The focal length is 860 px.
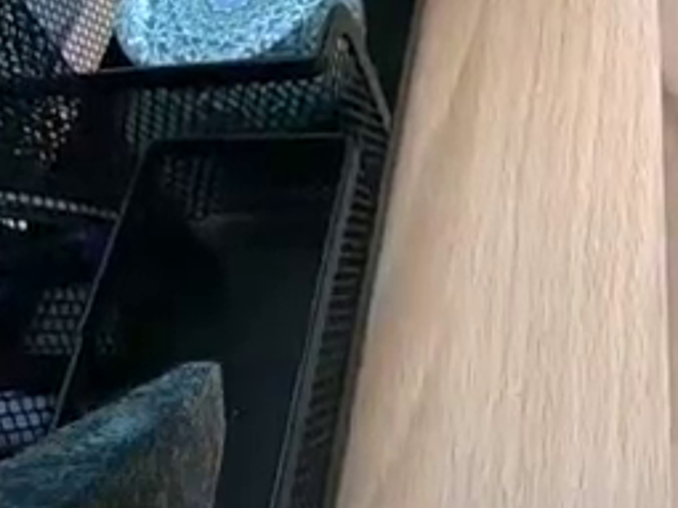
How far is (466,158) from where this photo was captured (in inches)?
8.77

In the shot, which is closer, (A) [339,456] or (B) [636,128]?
(A) [339,456]

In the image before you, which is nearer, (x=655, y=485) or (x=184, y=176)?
(x=655, y=485)

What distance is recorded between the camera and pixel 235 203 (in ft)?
0.707

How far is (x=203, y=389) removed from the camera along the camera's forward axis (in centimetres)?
10.1

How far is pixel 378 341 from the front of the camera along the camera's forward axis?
0.658 feet

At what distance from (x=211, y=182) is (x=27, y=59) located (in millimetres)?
50

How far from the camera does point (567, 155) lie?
0.214 metres

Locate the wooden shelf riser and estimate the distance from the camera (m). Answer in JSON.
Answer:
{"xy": [514, 168], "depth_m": 0.217}

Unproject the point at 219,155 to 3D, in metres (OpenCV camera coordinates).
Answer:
(-0.028, -0.023, 0.205)

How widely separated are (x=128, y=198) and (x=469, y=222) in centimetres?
8.1

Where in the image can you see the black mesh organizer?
[339,86]

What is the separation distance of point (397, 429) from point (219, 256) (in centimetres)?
6.2

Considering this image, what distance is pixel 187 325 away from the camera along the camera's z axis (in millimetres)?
203

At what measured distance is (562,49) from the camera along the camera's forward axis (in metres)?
0.234

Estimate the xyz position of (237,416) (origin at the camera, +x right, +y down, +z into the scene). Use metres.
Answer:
(-0.021, 0.034, 0.185)

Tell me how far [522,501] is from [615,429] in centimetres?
2.4

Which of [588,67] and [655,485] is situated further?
[588,67]

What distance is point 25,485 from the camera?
74 millimetres
